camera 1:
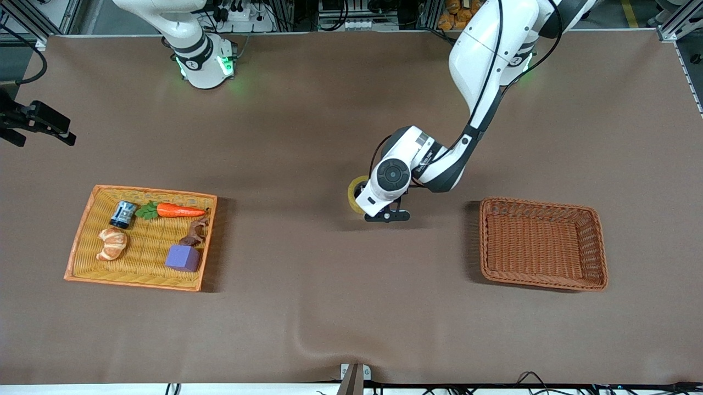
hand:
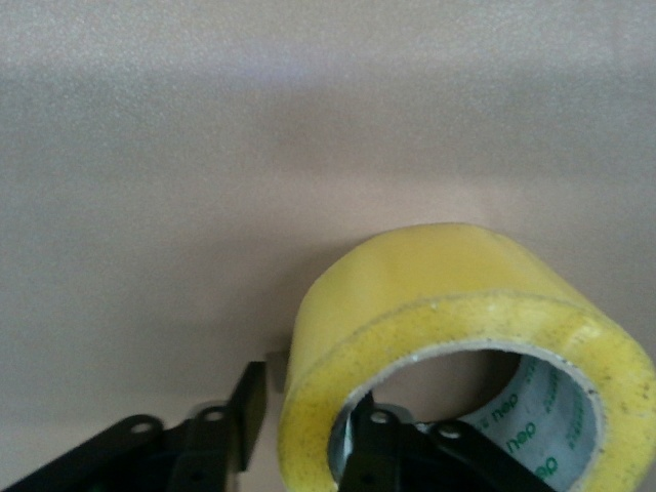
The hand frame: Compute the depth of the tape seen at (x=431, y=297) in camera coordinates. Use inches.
3.8
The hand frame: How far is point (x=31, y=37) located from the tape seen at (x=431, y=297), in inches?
5.3
